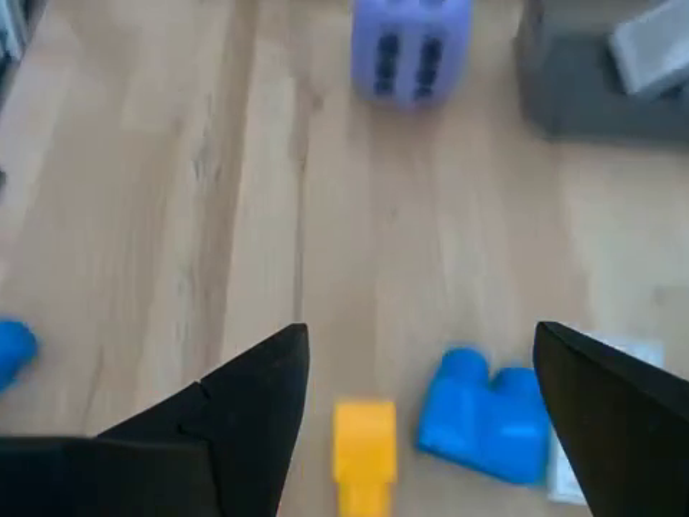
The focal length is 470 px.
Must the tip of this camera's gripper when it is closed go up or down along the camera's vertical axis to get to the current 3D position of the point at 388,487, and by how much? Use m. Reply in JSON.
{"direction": "down", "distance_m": 0.104}

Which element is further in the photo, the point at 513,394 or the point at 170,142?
the point at 170,142

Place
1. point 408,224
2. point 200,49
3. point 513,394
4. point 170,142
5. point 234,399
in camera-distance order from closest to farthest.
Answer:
point 234,399, point 513,394, point 408,224, point 170,142, point 200,49

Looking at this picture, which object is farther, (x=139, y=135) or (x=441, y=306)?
(x=139, y=135)

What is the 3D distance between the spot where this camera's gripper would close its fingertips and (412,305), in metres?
0.184

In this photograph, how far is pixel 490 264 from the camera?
11.83 inches

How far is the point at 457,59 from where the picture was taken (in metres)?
0.319

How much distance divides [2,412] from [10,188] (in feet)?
0.479

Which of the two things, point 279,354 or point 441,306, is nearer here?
point 279,354

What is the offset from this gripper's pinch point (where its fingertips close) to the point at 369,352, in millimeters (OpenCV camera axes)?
(-2, 37, 170)

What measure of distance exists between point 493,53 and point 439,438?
30.6 centimetres

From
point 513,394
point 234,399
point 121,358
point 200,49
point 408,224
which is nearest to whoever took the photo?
point 234,399

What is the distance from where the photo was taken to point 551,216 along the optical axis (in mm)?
315

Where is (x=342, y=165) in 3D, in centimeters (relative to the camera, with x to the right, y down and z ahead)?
(-0.1, -6.5, 33.0)

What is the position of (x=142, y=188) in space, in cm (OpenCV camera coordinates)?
(-13.5, -4.7, 32.2)

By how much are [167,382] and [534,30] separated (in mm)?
335

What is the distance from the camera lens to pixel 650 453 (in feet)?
0.208

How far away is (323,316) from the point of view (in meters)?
0.287

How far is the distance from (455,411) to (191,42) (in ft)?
1.105

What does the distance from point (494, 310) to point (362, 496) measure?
136 millimetres

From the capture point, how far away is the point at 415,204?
12.53 inches

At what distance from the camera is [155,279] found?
29.6 cm

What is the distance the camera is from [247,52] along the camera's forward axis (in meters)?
0.372

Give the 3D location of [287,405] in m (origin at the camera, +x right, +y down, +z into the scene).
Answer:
(-0.010, 0.028, 0.088)

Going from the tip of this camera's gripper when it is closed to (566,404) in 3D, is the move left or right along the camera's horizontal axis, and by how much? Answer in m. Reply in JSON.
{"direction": "right", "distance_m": 0.025}

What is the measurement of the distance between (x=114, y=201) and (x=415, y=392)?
23.1cm

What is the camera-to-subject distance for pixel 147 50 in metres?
0.371
